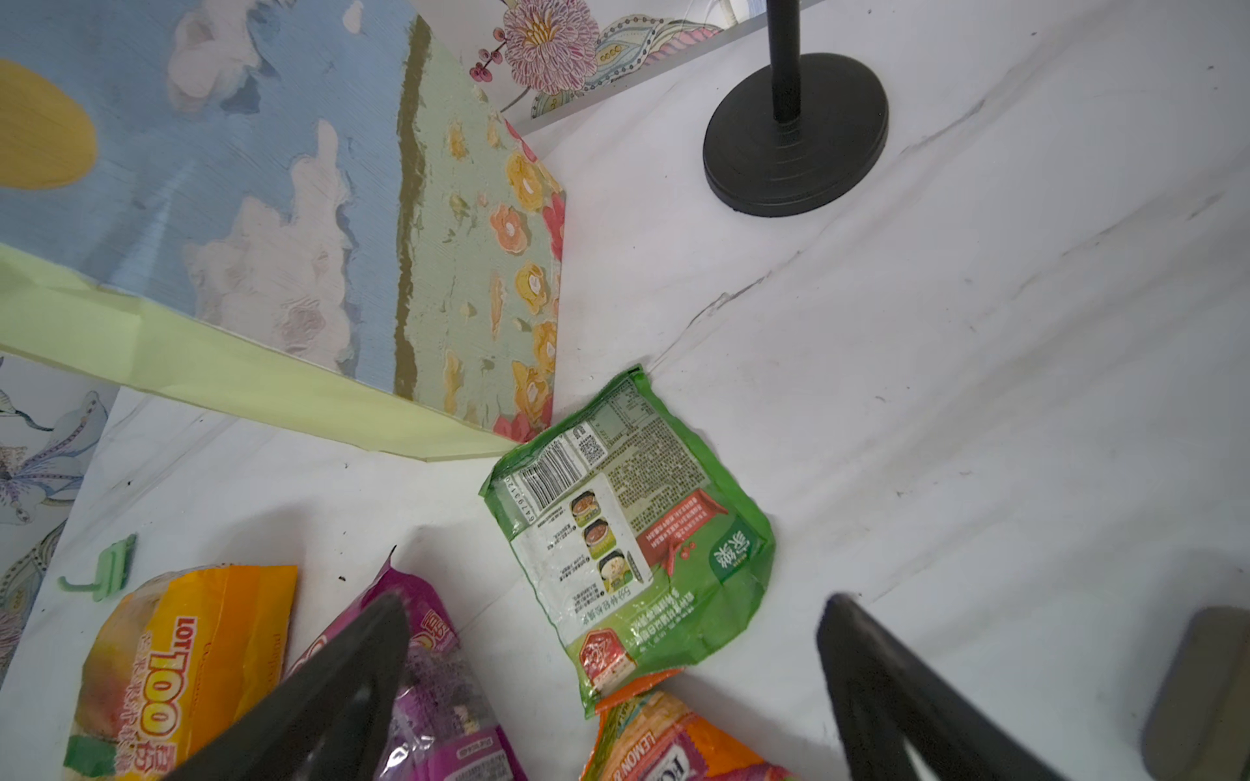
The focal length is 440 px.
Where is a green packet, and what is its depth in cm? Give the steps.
Pixel: (635, 530)
Edge pixels: (532, 587), (732, 478)
Size in the image = √((732 − 532)² + (587 − 478)²) = 228 px
Real size ≈ 12.4 cm
Distance from the camera = focal length × real size / size in the image = 440 × 12.4 / 228 = 23.9 cm
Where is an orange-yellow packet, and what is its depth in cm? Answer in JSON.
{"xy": [184, 660], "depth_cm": 27.4}
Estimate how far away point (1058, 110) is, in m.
0.236
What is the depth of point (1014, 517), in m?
0.190
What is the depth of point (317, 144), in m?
0.181
